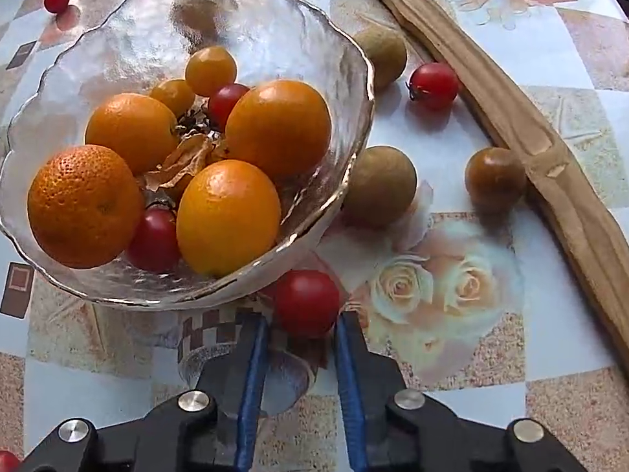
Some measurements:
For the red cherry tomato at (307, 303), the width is 20 millimetres.
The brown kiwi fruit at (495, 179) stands 18 millimetres high.
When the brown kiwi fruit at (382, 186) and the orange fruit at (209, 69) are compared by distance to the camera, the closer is the brown kiwi fruit.
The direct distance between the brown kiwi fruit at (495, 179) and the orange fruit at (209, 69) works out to 114 millimetres.
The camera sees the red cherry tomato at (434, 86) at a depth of 141 millimetres.
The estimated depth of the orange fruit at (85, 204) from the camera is 96 millimetres.
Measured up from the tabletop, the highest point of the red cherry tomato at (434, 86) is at 15 millimetres.
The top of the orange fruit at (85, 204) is 58 millimetres above the tabletop.
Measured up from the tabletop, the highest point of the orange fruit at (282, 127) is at 35 millimetres.
